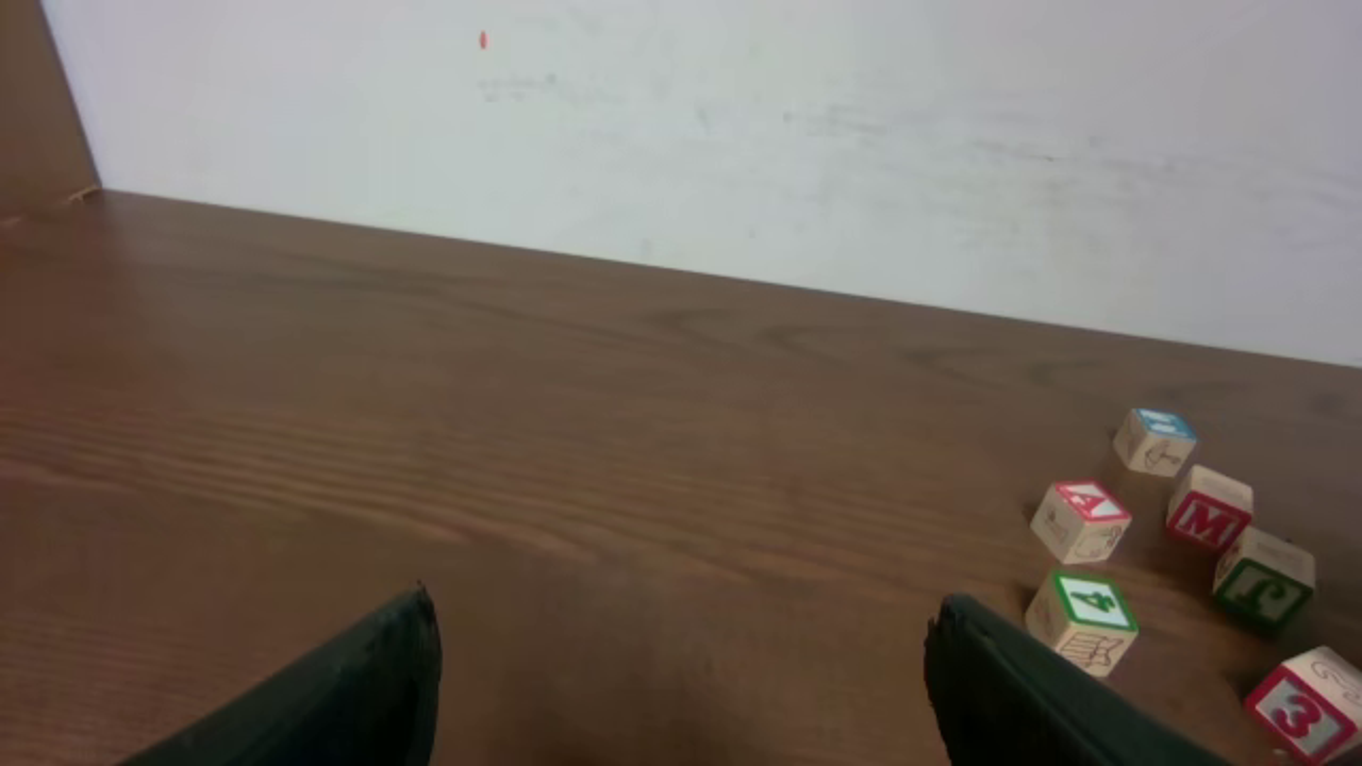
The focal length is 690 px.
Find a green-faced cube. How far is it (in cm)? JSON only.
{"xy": [1080, 620], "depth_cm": 28.5}
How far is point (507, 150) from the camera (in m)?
0.569
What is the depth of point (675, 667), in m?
0.280
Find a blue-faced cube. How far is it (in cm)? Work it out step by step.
Pixel: (1156, 437)
Edge pixels: (1148, 473), (1161, 410)
Span in the image = sqrt((1161 - 1148)^2 + (473 - 410)^2) = 64 px
Real span: about 4.0 cm
Distance = focal length * real span / span in the image = 690 * 4.0 / 64 = 43.1 cm
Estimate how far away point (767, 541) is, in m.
0.346
